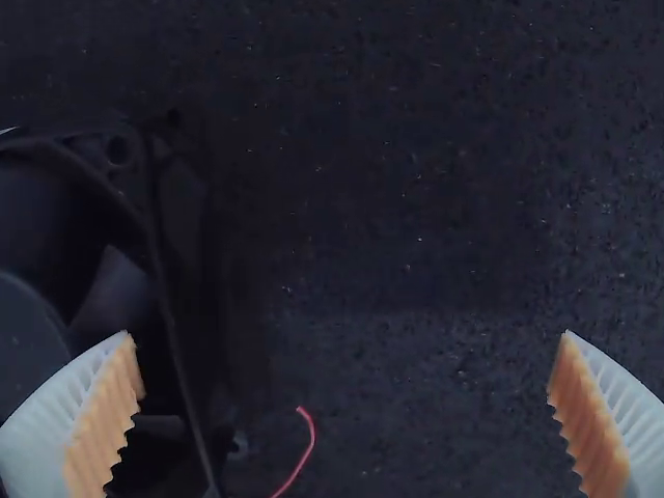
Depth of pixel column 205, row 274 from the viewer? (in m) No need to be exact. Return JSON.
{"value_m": 0.12}
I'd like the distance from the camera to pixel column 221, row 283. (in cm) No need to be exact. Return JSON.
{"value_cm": 13}
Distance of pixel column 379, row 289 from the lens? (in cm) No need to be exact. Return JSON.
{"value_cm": 13}
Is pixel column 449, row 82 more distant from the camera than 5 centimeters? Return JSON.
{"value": true}
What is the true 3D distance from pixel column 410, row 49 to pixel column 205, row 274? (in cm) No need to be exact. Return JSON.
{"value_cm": 6}
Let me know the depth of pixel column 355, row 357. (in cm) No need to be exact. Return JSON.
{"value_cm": 13}
